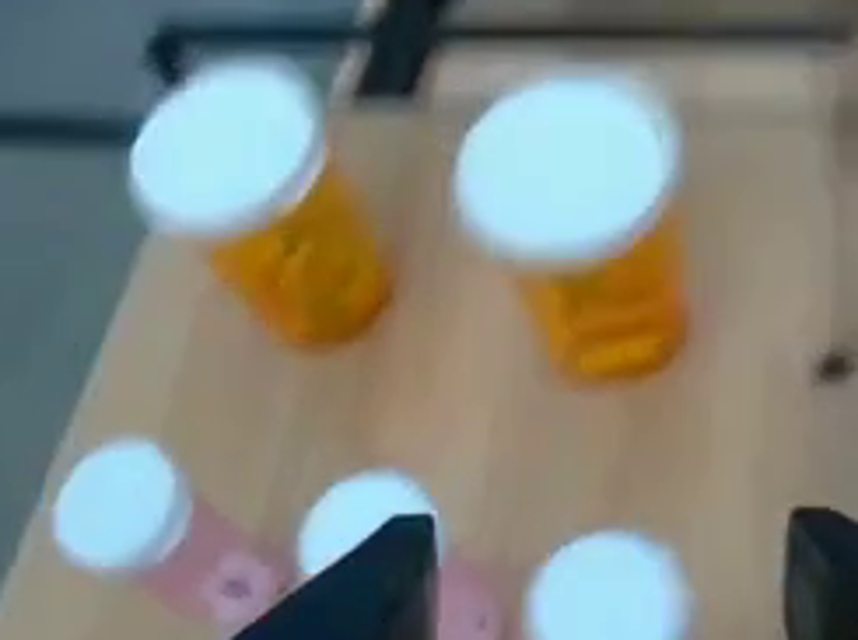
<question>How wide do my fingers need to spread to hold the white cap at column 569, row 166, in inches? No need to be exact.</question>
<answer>2 in</answer>
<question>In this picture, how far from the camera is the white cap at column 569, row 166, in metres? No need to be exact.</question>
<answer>0.23 m</answer>
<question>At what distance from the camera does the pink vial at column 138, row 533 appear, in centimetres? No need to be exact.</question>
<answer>22 cm</answer>
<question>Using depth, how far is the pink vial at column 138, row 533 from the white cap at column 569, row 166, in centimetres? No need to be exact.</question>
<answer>11 cm</answer>
